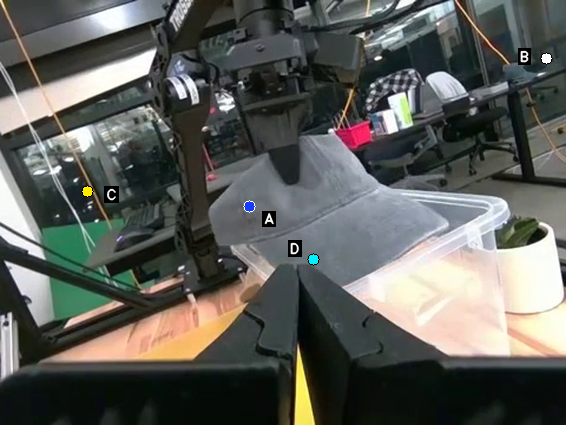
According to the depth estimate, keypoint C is 318 cm from the camera.
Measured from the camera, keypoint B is 404 cm away.
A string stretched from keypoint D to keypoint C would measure 334 cm.
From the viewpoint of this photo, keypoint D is 32 cm away.
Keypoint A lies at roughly 36 cm from the camera.
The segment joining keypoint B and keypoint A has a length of 486 cm.
